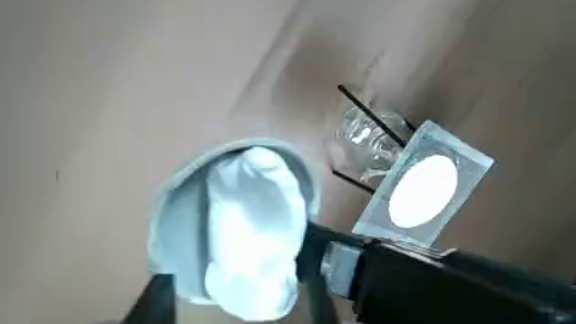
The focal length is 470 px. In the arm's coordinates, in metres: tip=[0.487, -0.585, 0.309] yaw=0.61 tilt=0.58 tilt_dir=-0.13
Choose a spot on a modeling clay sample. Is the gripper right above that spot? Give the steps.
Modeling clay sample: pixel (253, 232)
Spot straight below the gripper: (207, 238)
Error right in the picture ~ 0.015 m
Error up in the picture ~ 0.005 m
Picture right, in the arm's axes = (cos(yaw), sin(yaw)) = (cos(0.61), sin(0.61)) = (0.820, 0.573)
Picture up, in the arm's axes = (-sin(yaw), cos(yaw)) = (-0.573, 0.820)
Move = error right * picture right + error up * picture up = 0.015 * (0.820, 0.573) + 0.005 * (-0.573, 0.820) = (0.009, 0.013) m
Target = tip + move = (0.487, -0.585) + (0.009, 0.013) = (0.496, -0.572) m
Length of the move = sqrt(0.009**2 + 0.013**2) = 0.016 m
Lined up (within 0.02 m)? 0.016 < 0.02, so yes
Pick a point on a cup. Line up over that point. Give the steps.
Cup: pixel (173, 200)
Spot straight below the gripper: (207, 238)
Error right in the picture ~ -0.008 m
Error up in the picture ~ 0.009 m
Picture right, in the arm's axes = (cos(yaw), sin(yaw)) = (cos(0.61), sin(0.61)) = (0.820, 0.573)
Picture up, in the arm's axes = (-sin(yaw), cos(yaw)) = (-0.573, 0.820)
Move = error right * picture right + error up * picture up = -0.008 * (0.820, 0.573) + 0.009 * (-0.573, 0.820) = (-0.012, 0.003) m
Target = tip + move = (0.487, -0.585) + (-0.012, 0.003) = (0.475, -0.582) m
Length of the move = sqrt((-0.012)**2 + 0.003**2) = 0.012 m
Lined up to begin with (within 0.02 m)? 0.012 < 0.02, so yes
